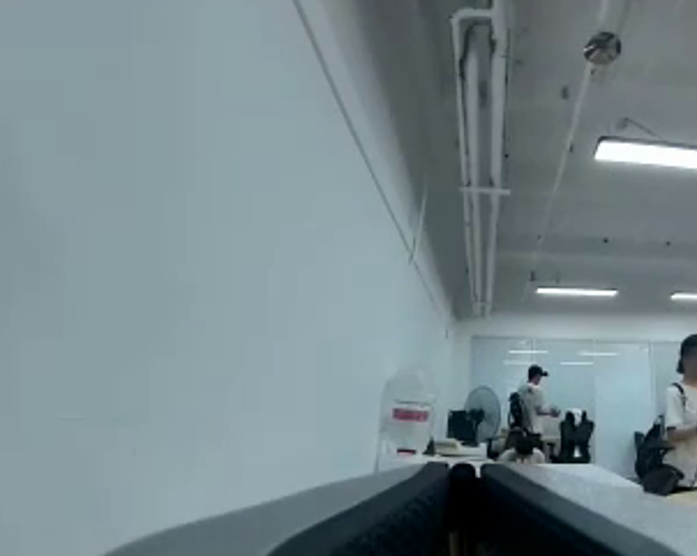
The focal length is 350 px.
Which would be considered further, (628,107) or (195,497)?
(628,107)

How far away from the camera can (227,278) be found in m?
0.786

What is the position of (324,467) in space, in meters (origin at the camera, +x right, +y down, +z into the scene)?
(-0.116, 0.679, 1.196)

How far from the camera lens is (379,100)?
5.458 feet

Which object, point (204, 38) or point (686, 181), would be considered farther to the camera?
point (686, 181)

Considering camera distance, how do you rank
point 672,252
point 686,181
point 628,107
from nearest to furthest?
point 628,107 → point 686,181 → point 672,252

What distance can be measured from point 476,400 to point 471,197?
3153 millimetres

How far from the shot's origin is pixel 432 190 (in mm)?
3093

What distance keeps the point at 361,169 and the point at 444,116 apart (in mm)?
1825

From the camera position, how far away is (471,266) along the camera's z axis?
146.43 inches

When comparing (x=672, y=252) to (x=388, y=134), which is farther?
(x=672, y=252)

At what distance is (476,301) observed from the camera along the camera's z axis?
15.449ft

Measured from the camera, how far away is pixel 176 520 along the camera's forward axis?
598 millimetres

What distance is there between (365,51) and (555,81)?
186.1 cm

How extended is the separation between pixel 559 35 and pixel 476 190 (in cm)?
133.7

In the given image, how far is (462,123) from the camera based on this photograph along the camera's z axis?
192.7 centimetres

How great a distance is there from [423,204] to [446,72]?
1.056 metres

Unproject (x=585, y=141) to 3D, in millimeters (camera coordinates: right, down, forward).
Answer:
(2239, -1417, 2769)

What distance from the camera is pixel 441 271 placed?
3.904m

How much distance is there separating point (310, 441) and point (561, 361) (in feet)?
15.383

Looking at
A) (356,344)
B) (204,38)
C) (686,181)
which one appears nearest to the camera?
(204,38)

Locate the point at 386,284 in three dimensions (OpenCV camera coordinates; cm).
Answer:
(20.5, 3.7, 192.1)

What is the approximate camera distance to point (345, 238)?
136.9cm
